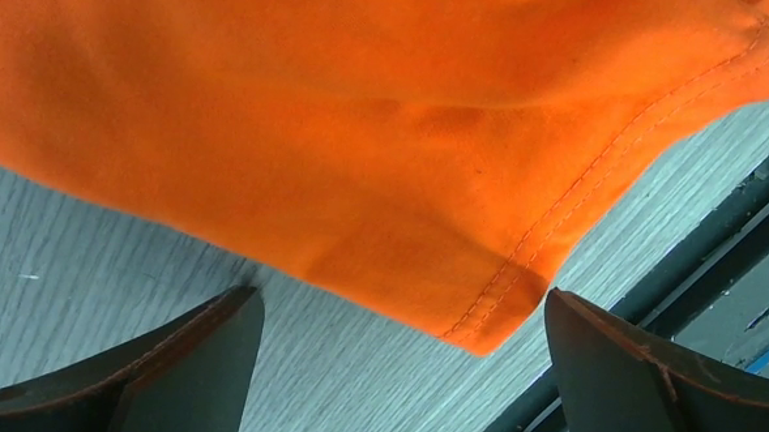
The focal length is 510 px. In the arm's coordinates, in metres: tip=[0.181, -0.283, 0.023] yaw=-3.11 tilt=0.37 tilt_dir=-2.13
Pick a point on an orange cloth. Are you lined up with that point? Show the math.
Orange cloth: at (396, 111)
Where the gripper would land: (399, 290)
Gap right in the picture ≈ 0.000 m
Gap up in the picture ≈ 0.054 m
Picture right, in the arm's axes = (cos(yaw), sin(yaw)) = (cos(-3.11), sin(-3.11)) = (-1.000, -0.032)
Picture up, in the arm's axes = (-sin(yaw), cos(yaw)) = (0.032, -1.000)
Move = gap right × picture right + gap up × picture up = 0.000 × (-1.000, -0.032) + 0.054 × (0.032, -1.000) = (0.002, -0.054) m
New position = tip + move = (0.181, -0.283) + (0.002, -0.054) = (0.183, -0.337) m
Distance to move = √(0.002² + (-0.054)²) = 0.054 m
Lined up (within 0.02 m)? 0.054 ≥ 0.02, so no
